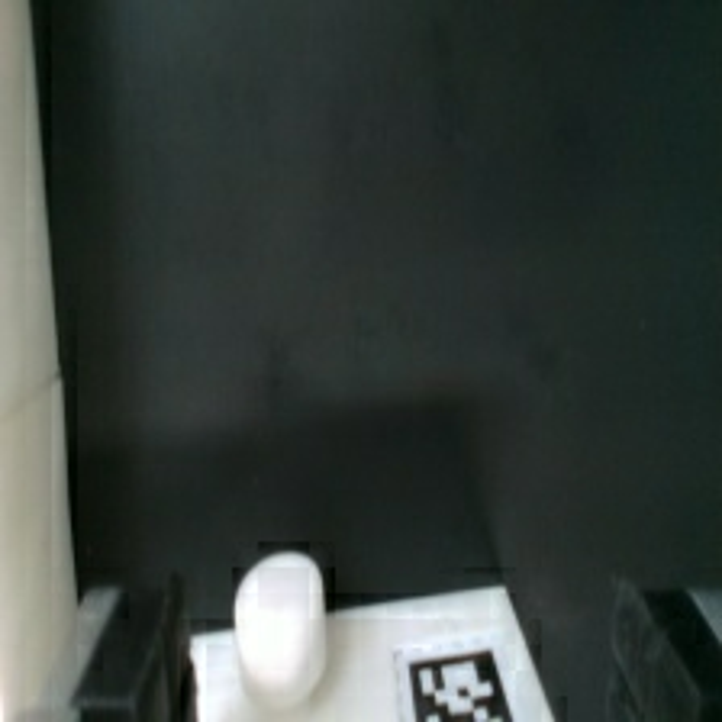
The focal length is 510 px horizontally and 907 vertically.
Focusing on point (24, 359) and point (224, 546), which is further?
point (224, 546)

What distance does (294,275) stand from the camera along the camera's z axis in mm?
121

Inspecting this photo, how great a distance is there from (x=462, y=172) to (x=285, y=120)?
0.136ft

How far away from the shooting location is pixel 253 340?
12.3 centimetres

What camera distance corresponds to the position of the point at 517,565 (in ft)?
0.44

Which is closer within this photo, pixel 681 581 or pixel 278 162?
pixel 278 162

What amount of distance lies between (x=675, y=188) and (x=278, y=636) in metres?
0.11

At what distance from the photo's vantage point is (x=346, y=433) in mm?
128

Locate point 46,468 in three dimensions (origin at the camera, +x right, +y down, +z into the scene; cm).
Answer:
(-7.4, 1.5, 11.9)

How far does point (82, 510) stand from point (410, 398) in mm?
84

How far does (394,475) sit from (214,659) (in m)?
0.05

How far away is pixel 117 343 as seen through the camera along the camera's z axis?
12.2 cm

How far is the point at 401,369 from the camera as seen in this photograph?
0.413ft

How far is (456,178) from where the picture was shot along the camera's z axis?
11.9 cm

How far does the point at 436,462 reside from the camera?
0.13m

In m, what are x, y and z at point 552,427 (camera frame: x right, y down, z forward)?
(0.047, 0.010, 0.130)

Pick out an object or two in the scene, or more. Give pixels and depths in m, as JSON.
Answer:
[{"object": "white strip", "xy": [24, 323], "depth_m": 0.109}, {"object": "rounded white knob", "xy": [282, 620], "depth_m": 0.108}]
